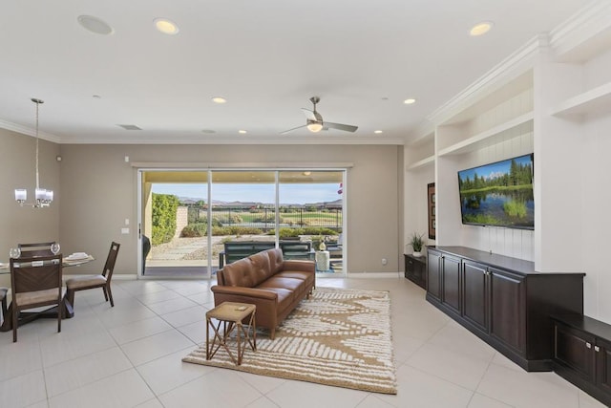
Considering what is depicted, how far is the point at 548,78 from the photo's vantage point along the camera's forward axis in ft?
8.86

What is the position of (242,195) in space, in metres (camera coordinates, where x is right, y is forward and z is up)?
(-1.43, 6.44, 0.20)

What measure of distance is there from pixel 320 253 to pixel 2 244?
5.83m

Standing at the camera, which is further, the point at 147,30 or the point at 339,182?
the point at 339,182

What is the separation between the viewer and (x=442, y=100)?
4086 millimetres

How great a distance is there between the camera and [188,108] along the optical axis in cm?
437

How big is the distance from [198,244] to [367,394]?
16.7 feet

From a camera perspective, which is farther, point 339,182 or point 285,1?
point 339,182

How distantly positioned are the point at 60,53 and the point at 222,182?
380 centimetres

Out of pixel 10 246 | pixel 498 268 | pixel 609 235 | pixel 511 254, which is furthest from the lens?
pixel 10 246

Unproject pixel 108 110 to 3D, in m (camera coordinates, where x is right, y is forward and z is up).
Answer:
(-3.10, 4.43, 1.47)

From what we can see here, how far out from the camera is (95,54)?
283cm

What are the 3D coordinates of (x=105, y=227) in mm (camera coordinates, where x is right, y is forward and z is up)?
(-4360, 6141, -520)

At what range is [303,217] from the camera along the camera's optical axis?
641 cm

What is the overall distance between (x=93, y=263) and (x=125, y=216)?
1217 millimetres

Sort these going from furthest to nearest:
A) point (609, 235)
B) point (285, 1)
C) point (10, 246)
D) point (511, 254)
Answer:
point (10, 246), point (511, 254), point (609, 235), point (285, 1)

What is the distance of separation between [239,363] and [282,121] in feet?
12.5

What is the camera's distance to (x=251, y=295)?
10.9ft

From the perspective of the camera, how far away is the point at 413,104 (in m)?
4.25

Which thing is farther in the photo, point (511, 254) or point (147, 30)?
point (511, 254)

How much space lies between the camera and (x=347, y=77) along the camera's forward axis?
3350mm

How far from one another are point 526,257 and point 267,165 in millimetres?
4757

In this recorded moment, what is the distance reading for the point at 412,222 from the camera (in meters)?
6.25
